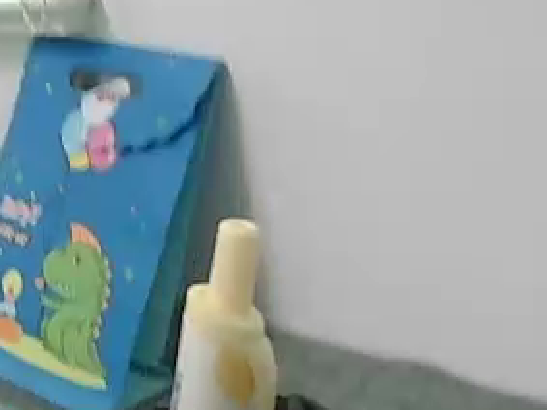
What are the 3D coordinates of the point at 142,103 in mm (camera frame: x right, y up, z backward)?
(-91, 70, -608)

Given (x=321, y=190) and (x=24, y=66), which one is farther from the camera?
(x=24, y=66)

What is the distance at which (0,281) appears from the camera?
663 mm

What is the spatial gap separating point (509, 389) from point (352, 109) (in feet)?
0.684

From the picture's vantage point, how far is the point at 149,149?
1.962ft

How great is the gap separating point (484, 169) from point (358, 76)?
0.093 meters

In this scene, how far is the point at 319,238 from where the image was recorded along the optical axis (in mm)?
605

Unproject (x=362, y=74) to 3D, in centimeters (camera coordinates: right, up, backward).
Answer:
(5.3, 7.8, -52.6)

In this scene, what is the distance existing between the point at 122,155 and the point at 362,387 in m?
0.231

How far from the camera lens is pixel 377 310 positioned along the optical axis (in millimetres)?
602

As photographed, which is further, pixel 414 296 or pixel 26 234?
pixel 26 234

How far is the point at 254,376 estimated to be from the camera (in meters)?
0.119

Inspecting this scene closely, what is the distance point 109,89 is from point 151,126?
0.052m

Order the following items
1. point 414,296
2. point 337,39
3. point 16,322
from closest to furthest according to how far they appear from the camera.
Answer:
1. point 337,39
2. point 414,296
3. point 16,322

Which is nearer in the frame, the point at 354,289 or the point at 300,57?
the point at 300,57

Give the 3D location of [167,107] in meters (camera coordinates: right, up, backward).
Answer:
(-0.072, 0.066, -0.595)

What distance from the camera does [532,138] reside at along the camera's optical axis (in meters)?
0.480

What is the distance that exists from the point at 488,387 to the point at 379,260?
109mm

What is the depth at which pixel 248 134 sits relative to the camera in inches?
23.69

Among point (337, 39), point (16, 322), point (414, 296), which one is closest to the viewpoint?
point (337, 39)

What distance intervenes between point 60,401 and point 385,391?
0.226m

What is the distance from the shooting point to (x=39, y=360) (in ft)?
2.064

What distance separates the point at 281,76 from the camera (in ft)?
1.848
